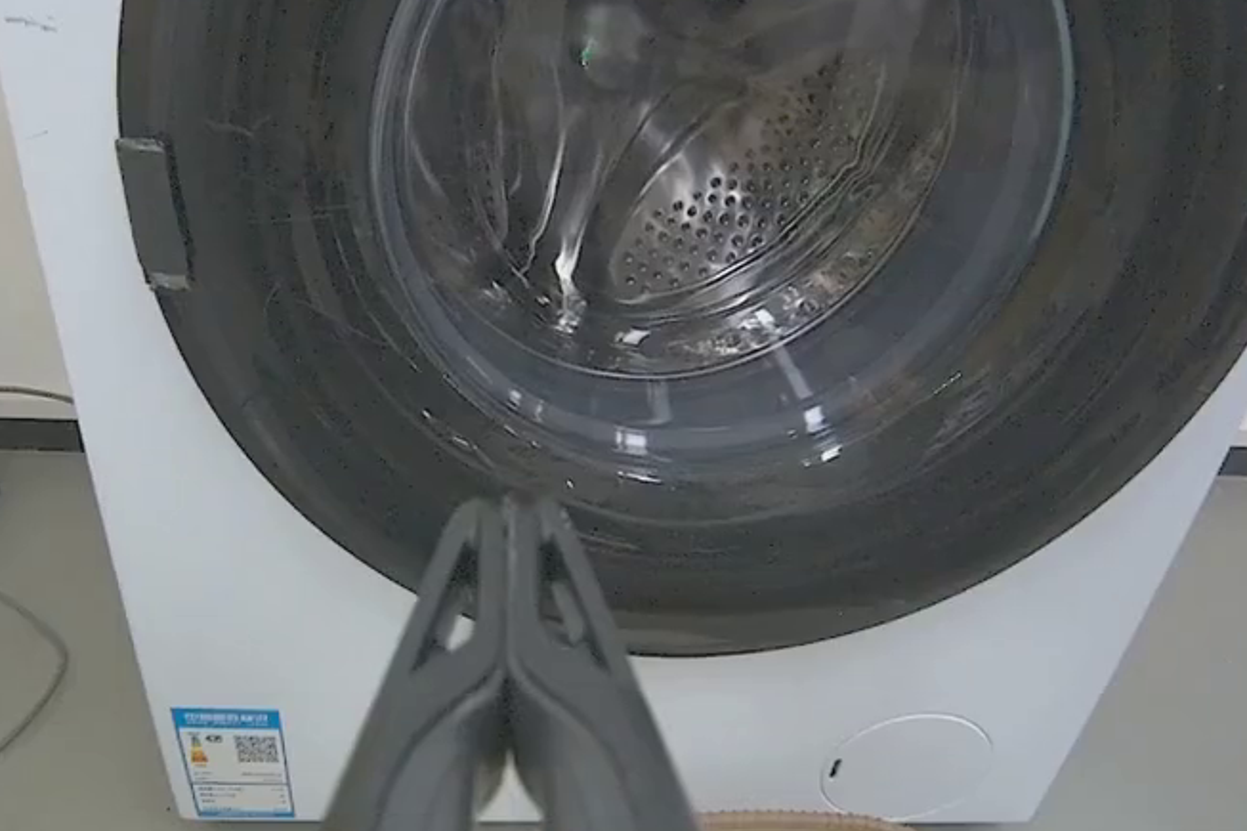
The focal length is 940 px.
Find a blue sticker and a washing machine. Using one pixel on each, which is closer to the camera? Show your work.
Blue sticker: pixel (237, 768), depth ≈ 61.9 cm
Washing machine: pixel (703, 167), depth ≈ 45.5 cm
Compare the depths: 45.5 < 61.9
Closer: washing machine
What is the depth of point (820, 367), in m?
0.501
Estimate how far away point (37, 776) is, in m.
0.717
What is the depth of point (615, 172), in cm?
45.5
